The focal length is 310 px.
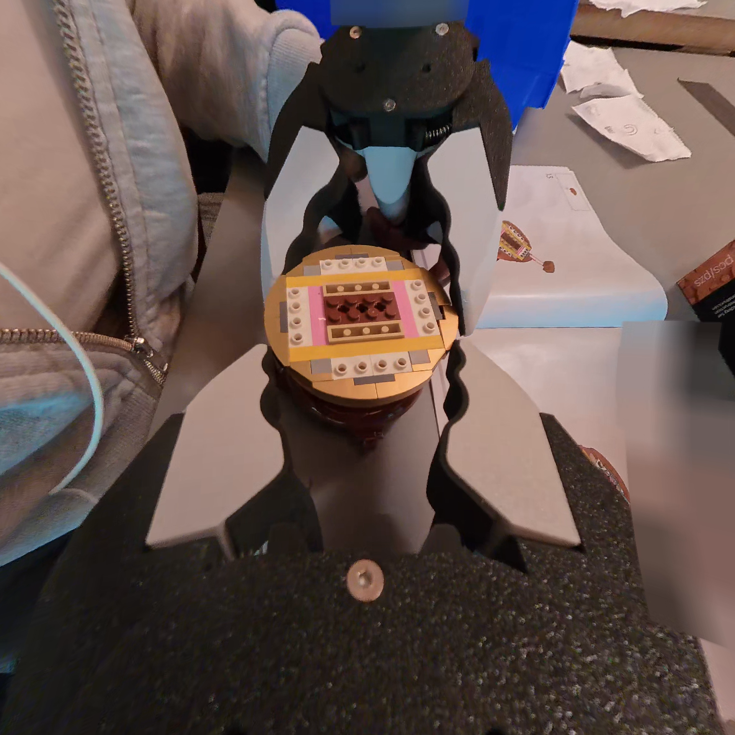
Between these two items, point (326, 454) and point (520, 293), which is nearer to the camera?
point (326, 454)

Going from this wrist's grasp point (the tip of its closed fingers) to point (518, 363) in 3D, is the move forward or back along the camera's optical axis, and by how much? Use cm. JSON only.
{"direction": "forward", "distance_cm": 6.0}

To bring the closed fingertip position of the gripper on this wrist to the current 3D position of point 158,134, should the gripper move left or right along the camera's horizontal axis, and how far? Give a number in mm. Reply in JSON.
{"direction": "left", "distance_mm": 98}

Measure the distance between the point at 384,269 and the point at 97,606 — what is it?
14.0cm

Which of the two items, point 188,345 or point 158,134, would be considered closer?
point 158,134

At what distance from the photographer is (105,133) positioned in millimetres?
148

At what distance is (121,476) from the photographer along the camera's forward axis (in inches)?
2.74

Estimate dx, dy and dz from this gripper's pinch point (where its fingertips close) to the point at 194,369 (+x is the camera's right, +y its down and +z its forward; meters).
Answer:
(-0.103, 0.011, 0.043)

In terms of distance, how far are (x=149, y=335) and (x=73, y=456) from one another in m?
0.072

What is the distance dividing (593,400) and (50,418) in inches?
10.77

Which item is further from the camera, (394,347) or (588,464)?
(394,347)

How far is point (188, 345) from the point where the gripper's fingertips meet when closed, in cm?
12.2

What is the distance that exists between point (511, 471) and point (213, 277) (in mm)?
224

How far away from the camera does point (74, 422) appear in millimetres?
150

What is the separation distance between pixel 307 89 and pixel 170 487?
7.21 inches

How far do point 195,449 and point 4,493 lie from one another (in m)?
0.138

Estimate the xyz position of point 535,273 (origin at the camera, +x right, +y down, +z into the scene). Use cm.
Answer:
(12.6, -7.1, 23.1)

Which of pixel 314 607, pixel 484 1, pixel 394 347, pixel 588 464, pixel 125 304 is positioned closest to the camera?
pixel 314 607

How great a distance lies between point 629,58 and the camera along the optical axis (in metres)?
0.459

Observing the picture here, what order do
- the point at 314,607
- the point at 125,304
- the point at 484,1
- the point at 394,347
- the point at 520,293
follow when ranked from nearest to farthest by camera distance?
the point at 314,607
the point at 394,347
the point at 125,304
the point at 520,293
the point at 484,1

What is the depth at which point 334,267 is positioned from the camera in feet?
0.481

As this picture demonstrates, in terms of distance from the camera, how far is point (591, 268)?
23.9cm

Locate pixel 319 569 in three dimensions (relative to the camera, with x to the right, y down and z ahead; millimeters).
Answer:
(-8, 33, 51)

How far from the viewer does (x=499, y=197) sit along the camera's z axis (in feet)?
0.444

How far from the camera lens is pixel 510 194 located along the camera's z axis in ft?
0.940

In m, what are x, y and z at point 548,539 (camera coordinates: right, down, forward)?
(0.035, 0.033, 0.059)

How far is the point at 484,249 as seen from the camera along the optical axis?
0.134 m
